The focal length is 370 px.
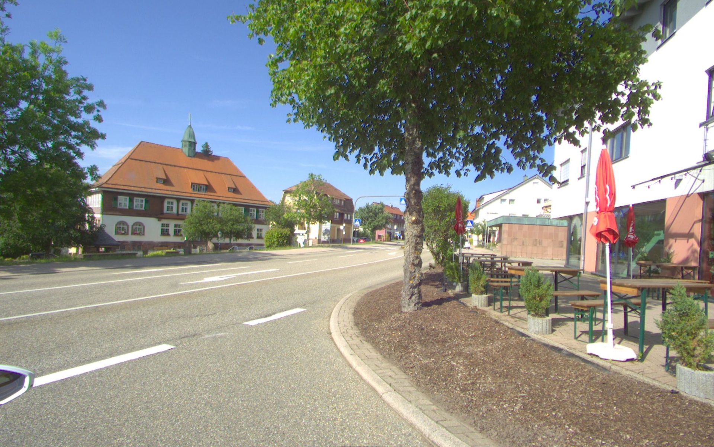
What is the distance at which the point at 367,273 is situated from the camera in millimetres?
14680

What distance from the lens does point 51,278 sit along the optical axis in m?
10.7

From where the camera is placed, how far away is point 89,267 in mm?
13438

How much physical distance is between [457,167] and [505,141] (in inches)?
41.9

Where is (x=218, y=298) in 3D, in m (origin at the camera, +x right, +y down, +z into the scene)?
(-3.22, 1.52, 8.45)

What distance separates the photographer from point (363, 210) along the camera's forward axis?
54678 millimetres

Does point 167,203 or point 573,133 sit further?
point 167,203

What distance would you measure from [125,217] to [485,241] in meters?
59.5

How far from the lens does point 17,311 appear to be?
664 cm

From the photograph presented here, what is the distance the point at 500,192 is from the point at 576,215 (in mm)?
51768

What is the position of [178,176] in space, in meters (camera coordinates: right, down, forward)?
(-30.22, -8.78, 61.64)

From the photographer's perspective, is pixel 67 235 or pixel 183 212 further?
pixel 183 212

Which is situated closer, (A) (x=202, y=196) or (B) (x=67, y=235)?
(B) (x=67, y=235)

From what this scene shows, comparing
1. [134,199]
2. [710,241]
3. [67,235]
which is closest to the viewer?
[710,241]

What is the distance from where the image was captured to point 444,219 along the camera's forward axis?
16.1m

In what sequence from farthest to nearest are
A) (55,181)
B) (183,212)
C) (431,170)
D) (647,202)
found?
(183,212), (55,181), (647,202), (431,170)

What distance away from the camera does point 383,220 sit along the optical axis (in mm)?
54293

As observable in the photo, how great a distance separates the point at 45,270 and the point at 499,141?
1433 cm

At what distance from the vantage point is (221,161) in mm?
70371

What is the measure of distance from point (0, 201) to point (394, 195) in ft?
115

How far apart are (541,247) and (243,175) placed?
56.5 m

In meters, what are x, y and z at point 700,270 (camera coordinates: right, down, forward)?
(8.00, 0.89, 8.51)

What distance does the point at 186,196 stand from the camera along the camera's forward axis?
196 feet
